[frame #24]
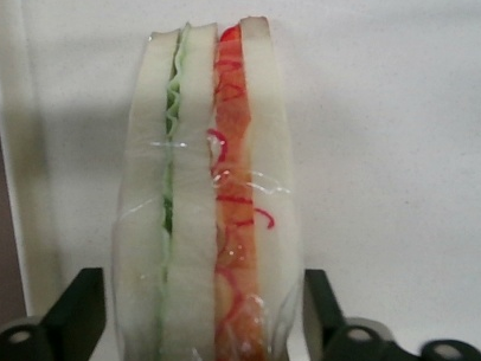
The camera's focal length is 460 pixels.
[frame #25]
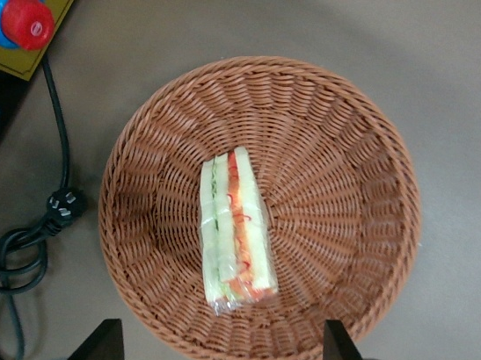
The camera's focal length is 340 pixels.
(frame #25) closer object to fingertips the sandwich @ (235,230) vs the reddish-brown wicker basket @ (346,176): the sandwich
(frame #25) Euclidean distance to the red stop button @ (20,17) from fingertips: 29.7 cm
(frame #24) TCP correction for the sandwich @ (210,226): right by 0.4 cm, up by 3.3 cm
